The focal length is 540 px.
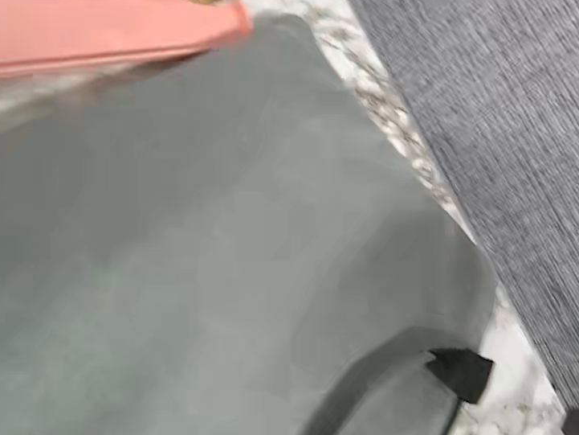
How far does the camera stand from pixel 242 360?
0.305 m

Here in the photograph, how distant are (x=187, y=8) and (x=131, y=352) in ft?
0.833

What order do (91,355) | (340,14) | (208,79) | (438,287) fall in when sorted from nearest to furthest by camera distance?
(91,355), (208,79), (438,287), (340,14)

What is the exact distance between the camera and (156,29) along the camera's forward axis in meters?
0.384

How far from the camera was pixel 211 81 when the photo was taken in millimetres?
363

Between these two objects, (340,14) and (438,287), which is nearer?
(438,287)

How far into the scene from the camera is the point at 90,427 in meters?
0.254

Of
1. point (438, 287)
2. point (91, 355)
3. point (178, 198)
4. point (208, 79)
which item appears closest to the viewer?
point (91, 355)

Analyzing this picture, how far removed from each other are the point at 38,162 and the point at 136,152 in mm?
53

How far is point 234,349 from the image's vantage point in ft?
0.999

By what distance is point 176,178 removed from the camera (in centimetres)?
32.0

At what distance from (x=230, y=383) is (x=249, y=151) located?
0.137 m

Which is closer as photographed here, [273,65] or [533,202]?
[273,65]

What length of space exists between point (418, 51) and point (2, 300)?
0.510 m

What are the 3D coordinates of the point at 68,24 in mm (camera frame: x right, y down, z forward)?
(-143, -118, 343)

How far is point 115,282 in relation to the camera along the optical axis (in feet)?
0.916

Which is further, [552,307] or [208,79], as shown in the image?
[552,307]

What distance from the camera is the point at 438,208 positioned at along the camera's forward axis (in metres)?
0.462

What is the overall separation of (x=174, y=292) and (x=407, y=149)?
0.325 m

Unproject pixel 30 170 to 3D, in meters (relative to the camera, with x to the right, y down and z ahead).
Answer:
(-0.131, -0.024, 0.276)

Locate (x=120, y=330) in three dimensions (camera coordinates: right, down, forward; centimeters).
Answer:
(-8.2, 5.0, 27.3)

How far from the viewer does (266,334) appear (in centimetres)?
31.9

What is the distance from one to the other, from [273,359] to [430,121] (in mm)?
404
